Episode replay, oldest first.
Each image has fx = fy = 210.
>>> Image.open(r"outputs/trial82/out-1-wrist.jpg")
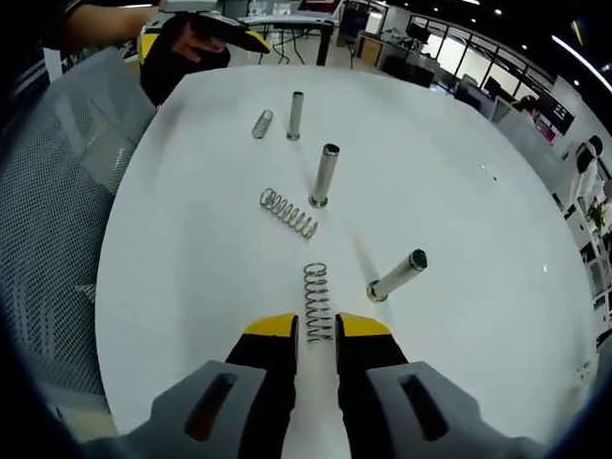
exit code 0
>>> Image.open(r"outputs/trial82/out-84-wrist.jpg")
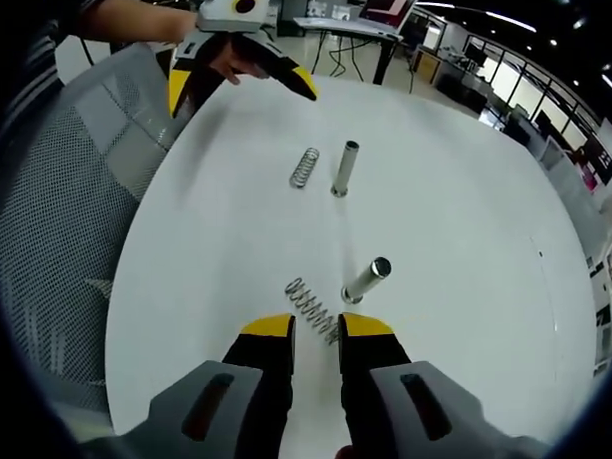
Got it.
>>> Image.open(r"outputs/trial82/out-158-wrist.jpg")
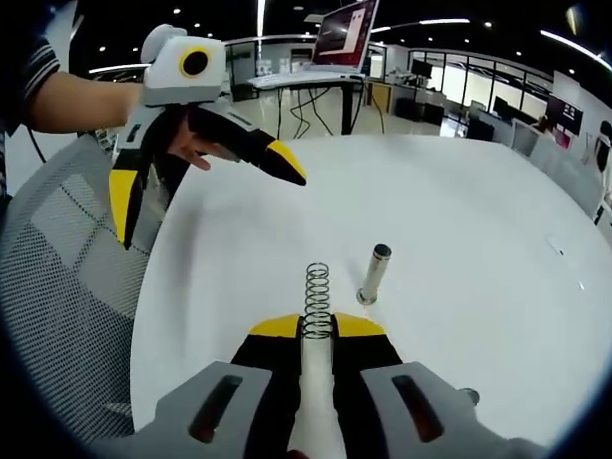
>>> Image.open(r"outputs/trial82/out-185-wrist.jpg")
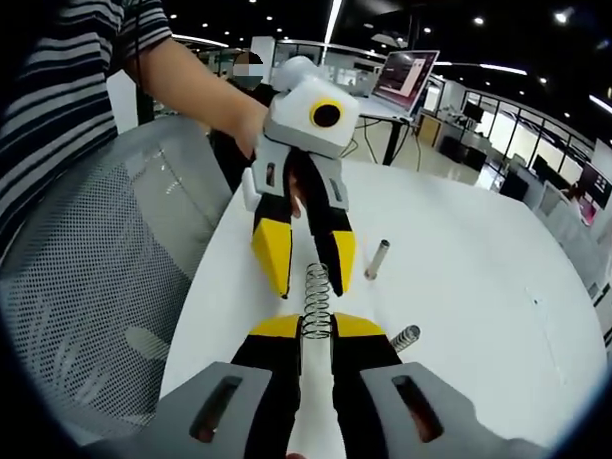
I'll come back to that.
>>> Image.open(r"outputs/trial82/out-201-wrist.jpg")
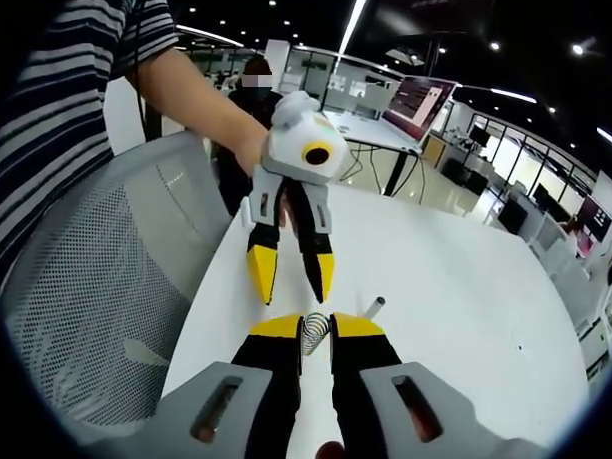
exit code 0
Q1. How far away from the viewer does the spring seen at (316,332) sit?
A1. 11.6 cm

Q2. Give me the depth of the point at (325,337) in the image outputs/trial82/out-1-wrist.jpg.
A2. 12.1 cm

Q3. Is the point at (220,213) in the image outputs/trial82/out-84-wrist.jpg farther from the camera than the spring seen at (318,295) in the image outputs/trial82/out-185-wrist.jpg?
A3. Yes

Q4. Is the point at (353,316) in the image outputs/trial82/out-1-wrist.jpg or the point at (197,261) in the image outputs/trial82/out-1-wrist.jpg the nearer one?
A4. The point at (353,316) in the image outputs/trial82/out-1-wrist.jpg

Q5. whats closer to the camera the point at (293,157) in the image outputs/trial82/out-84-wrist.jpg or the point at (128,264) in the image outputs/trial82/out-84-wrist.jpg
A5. The point at (128,264) in the image outputs/trial82/out-84-wrist.jpg

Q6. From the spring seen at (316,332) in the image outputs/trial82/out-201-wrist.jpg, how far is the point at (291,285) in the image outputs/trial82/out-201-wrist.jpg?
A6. 16.8 cm

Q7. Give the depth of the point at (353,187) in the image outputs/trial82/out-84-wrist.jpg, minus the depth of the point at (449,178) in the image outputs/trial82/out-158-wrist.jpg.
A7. -10.4 cm

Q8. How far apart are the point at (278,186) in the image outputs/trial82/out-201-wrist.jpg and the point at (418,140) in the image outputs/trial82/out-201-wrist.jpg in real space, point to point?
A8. 49.0 cm

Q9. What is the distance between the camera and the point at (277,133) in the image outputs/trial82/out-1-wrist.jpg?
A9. 23.7 cm

